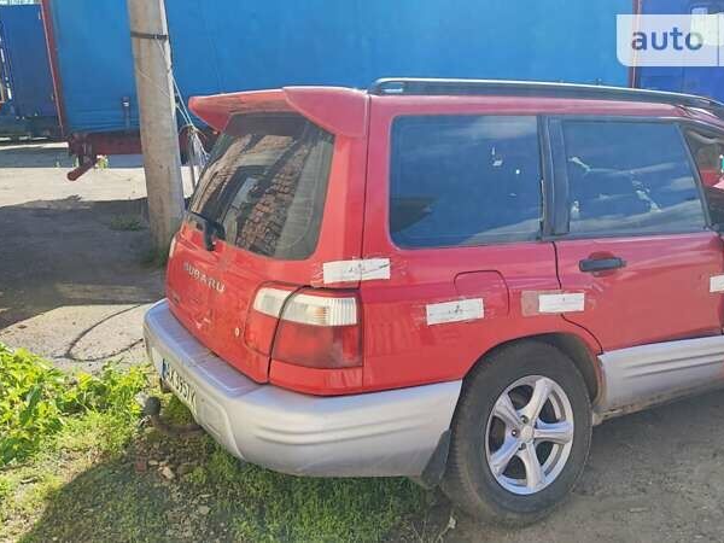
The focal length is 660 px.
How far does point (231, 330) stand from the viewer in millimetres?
2557

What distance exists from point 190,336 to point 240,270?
1.85ft

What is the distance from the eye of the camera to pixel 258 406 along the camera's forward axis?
7.55ft

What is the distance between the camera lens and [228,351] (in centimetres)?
258

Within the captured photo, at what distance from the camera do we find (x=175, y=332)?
2.99 meters

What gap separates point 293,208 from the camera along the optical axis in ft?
8.02

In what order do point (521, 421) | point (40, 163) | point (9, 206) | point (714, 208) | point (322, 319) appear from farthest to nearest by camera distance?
point (40, 163) → point (9, 206) → point (714, 208) → point (521, 421) → point (322, 319)

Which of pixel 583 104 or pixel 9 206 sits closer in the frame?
pixel 583 104

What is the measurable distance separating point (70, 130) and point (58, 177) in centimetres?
415

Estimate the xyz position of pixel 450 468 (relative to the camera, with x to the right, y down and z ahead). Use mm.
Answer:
(344, 766, 2572)

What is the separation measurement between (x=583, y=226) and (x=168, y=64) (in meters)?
4.53

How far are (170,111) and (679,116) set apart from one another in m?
4.51

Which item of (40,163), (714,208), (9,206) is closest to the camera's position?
(714,208)

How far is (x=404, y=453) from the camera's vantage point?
2.39 metres

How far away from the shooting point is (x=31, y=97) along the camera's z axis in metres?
15.7

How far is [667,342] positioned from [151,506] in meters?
2.40

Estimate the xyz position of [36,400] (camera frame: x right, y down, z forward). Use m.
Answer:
(-1.69, 0.67, 3.45)

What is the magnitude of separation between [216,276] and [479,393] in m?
1.15

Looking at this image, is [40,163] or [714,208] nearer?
[714,208]

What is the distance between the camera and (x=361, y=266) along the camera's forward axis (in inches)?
90.1

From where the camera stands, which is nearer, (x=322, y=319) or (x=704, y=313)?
(x=322, y=319)

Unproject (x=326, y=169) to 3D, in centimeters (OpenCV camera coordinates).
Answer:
(-13, -36, 235)

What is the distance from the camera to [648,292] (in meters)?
2.89
